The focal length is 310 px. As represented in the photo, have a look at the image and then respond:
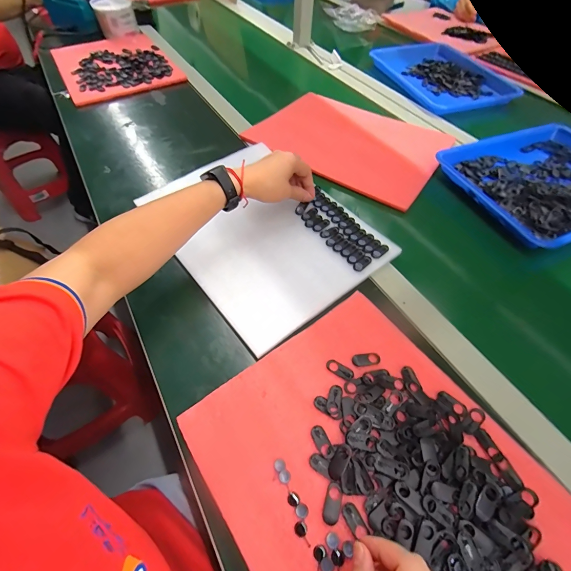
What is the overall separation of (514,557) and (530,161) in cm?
65.0

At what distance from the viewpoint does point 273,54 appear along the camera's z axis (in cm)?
135.9

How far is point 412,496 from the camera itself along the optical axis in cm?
27.7

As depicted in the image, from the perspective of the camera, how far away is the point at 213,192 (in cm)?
38.3

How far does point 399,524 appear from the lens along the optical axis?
0.265m

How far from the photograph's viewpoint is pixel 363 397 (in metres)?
0.330

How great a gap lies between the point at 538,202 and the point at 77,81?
40.16 inches

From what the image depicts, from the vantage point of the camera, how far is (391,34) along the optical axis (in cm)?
105.3

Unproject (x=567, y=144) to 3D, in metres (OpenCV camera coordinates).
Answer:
(0.581, -0.290, 0.643)

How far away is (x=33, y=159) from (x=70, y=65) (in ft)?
3.683

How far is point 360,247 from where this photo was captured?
44.8cm

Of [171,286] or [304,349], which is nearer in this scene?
[304,349]

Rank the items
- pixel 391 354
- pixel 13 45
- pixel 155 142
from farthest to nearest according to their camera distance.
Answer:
pixel 13 45 > pixel 155 142 > pixel 391 354

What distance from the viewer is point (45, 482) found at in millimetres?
198

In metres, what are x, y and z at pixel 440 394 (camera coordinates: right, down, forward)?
(0.167, 0.117, 0.335)

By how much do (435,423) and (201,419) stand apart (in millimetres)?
238

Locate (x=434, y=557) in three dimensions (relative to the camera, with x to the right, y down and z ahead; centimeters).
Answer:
(12.3, 22.3, 25.6)

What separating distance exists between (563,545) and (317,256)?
1.219 ft

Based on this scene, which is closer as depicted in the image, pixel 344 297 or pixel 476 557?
pixel 476 557

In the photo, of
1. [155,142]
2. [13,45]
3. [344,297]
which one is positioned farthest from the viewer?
[13,45]

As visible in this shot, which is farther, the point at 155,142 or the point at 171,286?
the point at 155,142

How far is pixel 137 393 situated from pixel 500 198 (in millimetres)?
995

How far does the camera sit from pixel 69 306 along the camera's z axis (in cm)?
25.9
